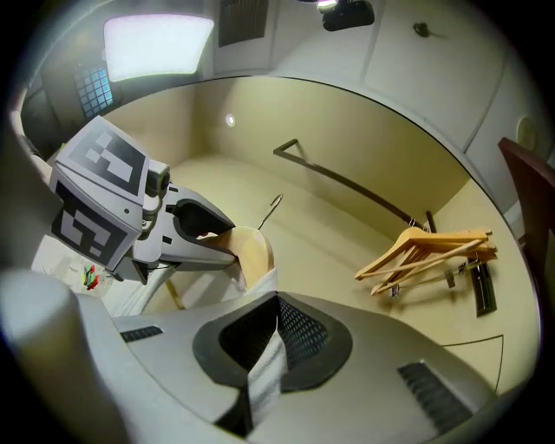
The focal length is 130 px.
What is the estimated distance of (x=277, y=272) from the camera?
1.688ft

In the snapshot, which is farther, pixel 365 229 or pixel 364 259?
pixel 365 229

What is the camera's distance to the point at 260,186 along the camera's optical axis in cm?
78.5

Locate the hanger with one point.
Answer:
(254, 252)

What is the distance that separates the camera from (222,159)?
92.1 cm

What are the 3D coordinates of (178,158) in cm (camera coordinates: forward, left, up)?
(82.4, 79.4, 51.8)

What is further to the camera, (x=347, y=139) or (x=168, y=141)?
(x=168, y=141)

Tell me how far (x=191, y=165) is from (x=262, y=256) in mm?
1091

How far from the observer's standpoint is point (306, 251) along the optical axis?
583mm

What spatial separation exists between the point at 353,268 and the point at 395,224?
36.1 centimetres

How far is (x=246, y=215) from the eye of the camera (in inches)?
25.79

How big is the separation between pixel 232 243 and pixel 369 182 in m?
0.67

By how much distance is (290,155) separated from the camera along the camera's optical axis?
19.34 inches

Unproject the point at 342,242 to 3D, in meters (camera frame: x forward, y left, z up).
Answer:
(0.629, -0.321, -0.095)

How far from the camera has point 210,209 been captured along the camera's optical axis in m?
0.17

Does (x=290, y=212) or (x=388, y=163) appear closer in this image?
(x=388, y=163)

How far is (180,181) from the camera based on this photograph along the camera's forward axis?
74.5 centimetres

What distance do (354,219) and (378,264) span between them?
0.36 meters
